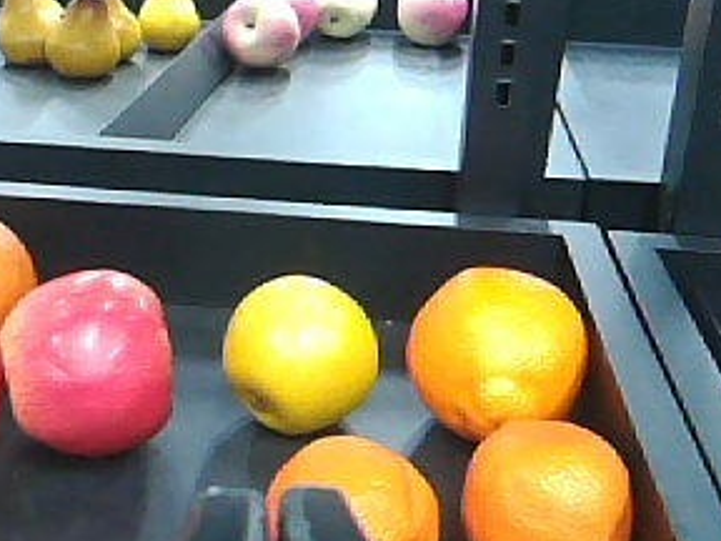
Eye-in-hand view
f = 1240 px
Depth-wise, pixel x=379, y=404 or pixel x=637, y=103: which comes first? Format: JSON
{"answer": "pixel x=379, y=404"}
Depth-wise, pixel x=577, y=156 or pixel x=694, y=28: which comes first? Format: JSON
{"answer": "pixel x=694, y=28"}
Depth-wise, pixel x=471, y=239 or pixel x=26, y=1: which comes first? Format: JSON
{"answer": "pixel x=471, y=239"}
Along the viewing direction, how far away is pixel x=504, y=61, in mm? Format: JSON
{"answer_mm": 775}
